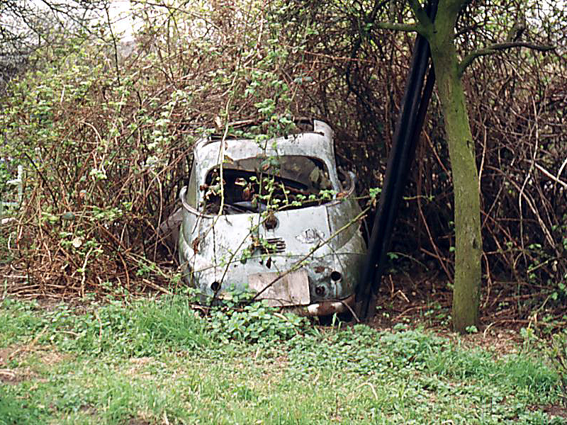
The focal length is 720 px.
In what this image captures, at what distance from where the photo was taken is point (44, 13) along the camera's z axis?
839 cm

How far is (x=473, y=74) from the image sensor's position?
8.37 meters

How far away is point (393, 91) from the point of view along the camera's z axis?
8.76 metres

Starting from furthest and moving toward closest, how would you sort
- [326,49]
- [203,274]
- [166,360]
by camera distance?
[326,49] > [203,274] > [166,360]

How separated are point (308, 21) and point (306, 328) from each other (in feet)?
12.0

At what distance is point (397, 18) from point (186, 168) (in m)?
3.36

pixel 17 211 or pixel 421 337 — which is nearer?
pixel 421 337

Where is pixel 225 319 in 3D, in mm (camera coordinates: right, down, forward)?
(-547, 1009, 6766)

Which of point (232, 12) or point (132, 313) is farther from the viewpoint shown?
point (232, 12)

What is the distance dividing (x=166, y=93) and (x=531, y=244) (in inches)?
186

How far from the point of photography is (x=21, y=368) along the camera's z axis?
5.52 meters

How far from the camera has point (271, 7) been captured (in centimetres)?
858

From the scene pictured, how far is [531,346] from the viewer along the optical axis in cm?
641

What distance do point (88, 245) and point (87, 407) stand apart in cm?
372

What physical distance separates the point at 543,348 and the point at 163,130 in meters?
4.70

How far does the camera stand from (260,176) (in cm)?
742

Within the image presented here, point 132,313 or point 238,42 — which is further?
point 238,42

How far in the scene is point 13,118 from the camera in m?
9.19

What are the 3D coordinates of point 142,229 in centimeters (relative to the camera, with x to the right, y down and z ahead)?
(-177, 21, 894)

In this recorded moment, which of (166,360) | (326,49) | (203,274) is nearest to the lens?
(166,360)

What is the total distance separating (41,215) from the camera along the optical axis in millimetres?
8620

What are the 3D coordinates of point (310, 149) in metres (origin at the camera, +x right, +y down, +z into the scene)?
(0.31, -0.71, 8.02)

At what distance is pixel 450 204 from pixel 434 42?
257 cm
